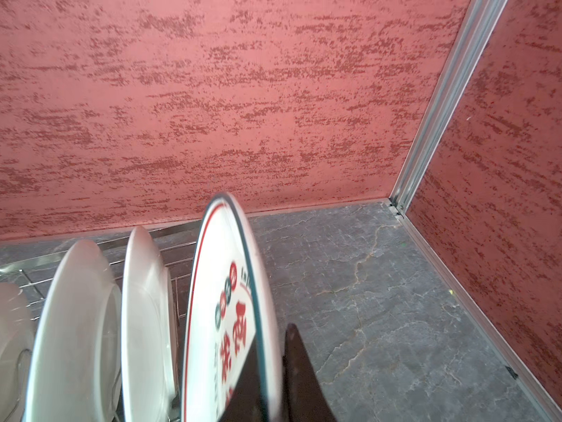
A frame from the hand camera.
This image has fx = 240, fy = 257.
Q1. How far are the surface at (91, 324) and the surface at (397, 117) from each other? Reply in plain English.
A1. Around 535 millimetres.

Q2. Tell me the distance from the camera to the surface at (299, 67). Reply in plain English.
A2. Approximately 367 millimetres.

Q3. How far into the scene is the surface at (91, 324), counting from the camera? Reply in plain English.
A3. I'd say 181 millimetres.

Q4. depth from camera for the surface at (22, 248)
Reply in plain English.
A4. About 428 millimetres from the camera.

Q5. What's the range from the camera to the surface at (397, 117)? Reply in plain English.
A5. Roughly 467 millimetres from the viewpoint.

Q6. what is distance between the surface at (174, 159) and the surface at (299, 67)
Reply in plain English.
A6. My estimate is 258 millimetres.

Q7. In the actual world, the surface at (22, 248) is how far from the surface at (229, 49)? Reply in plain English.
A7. I get 507 millimetres.

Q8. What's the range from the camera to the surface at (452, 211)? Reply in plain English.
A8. Around 478 millimetres.

